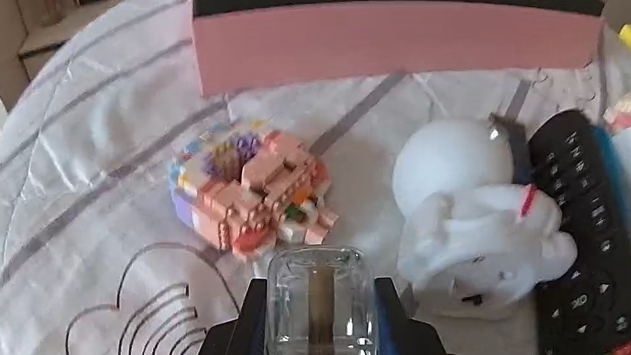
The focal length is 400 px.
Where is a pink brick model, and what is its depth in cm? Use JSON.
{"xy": [248, 186], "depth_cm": 13.4}
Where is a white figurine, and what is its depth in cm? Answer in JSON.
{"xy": [481, 240], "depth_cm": 9.9}
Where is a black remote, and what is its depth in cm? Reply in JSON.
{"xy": [594, 319], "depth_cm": 9.8}
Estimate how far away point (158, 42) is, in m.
0.239
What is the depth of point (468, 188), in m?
0.113
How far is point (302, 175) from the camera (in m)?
0.143
